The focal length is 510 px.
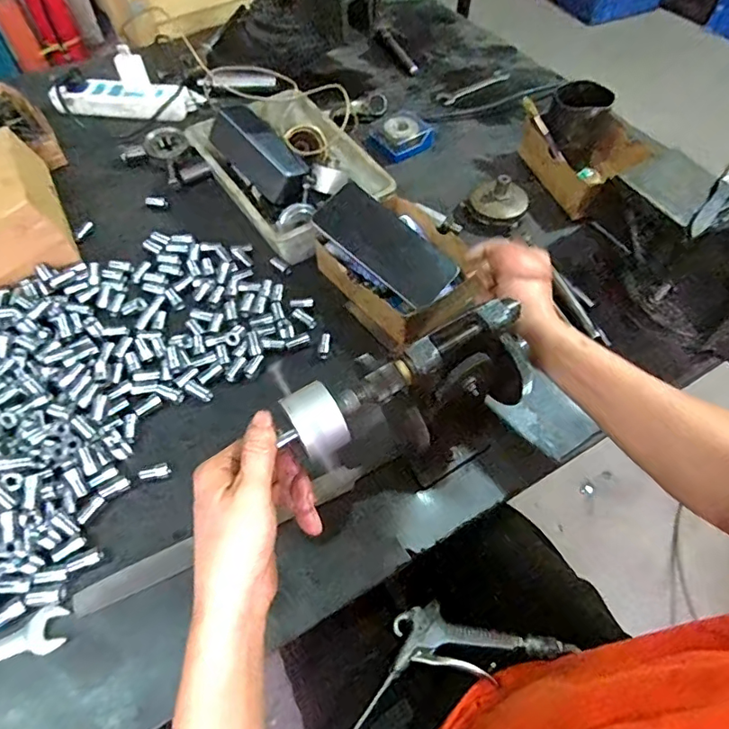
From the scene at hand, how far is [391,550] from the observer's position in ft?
1.494

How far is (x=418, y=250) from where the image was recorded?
0.586 m

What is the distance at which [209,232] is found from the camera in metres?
0.709

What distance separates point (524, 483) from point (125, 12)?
2233mm

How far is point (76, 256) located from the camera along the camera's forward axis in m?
0.608

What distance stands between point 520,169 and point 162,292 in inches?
20.82

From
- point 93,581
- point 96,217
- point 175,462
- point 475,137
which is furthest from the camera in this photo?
point 475,137

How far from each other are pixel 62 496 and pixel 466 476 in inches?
14.58

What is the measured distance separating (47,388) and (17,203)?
19.7 cm

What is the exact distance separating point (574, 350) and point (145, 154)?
63.6 cm

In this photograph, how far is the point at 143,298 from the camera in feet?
1.959

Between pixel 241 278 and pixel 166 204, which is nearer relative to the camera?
pixel 241 278

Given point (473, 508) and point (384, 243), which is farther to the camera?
point (384, 243)

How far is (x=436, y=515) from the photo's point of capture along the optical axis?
1.555 ft

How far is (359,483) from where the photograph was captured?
481 millimetres

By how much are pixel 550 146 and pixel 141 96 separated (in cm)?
61.5

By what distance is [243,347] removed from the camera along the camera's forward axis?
0.551 metres

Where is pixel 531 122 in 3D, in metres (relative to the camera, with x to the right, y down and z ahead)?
(0.233, -0.337, 0.710)

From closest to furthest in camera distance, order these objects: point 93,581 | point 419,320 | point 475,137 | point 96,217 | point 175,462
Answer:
1. point 93,581
2. point 175,462
3. point 419,320
4. point 96,217
5. point 475,137

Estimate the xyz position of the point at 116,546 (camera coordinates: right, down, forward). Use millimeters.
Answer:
(-218, 160, 448)

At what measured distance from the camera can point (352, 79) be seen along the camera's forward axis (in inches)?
34.74

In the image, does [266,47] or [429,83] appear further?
[266,47]

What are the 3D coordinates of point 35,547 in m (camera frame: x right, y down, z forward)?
(-0.279, 0.155, 0.433)
